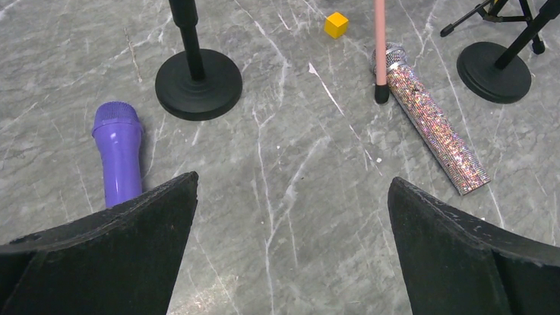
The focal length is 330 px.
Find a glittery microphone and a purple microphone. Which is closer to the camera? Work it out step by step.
Glittery microphone: at (446, 144), depth ≈ 40.3 cm
Purple microphone: at (117, 131), depth ≈ 34.3 cm
Compare the depths: 34.3 < 40.3
Answer: purple microphone
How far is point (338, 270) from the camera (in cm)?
34.6
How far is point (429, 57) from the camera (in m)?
0.519
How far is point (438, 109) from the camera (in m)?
0.419
